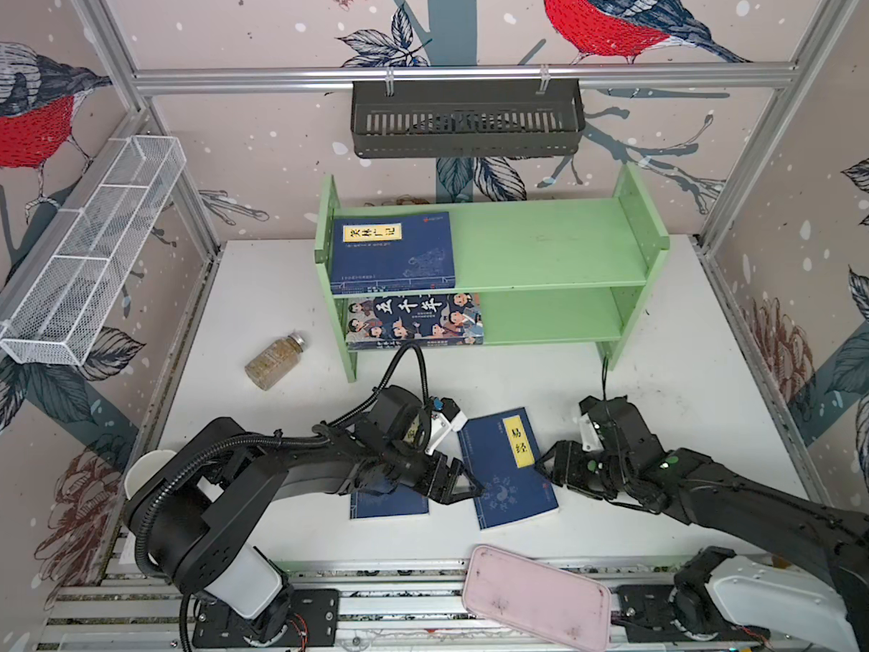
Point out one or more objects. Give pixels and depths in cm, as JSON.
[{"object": "pink plastic case", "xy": [560, 604], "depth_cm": 73.3}, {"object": "black hanging wire basket", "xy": [392, 118], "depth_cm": 95.3}]
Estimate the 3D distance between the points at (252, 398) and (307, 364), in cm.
11.7
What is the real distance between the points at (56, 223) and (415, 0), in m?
0.659
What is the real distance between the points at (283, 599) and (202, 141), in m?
0.848
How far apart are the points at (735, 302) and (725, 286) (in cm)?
4.6
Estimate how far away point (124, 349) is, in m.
0.952
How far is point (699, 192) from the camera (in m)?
1.175
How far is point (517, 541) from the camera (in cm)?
81.9
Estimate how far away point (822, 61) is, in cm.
90.5
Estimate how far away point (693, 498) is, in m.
0.592
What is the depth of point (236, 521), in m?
0.446
